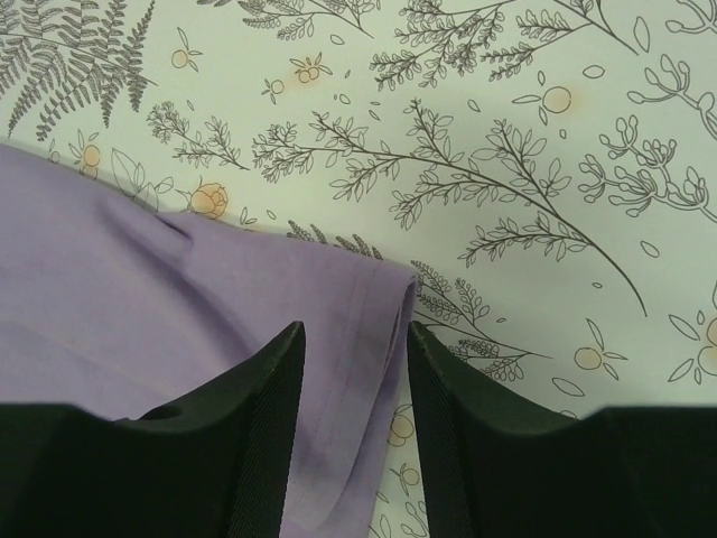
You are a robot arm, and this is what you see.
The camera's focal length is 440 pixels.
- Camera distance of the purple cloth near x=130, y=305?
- 20.0 cm
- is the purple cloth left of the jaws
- yep
